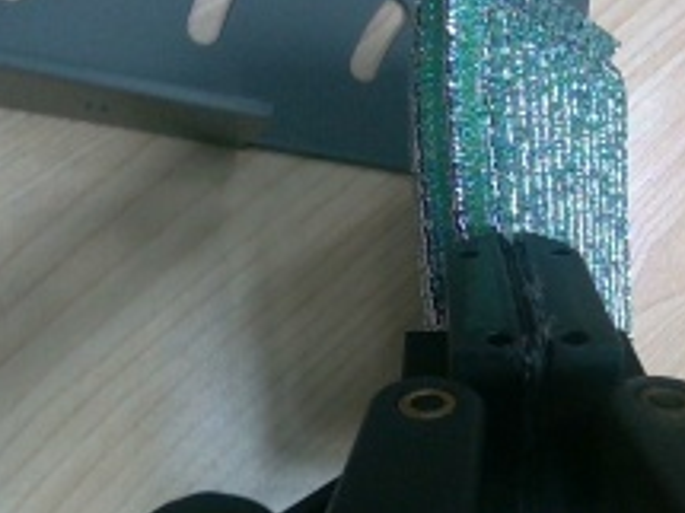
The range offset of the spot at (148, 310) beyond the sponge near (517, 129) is 46 mm.
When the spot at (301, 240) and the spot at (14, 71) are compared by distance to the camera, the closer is the spot at (14, 71).
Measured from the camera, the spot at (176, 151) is 173 mm away.
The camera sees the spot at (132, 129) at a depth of 166 mm.
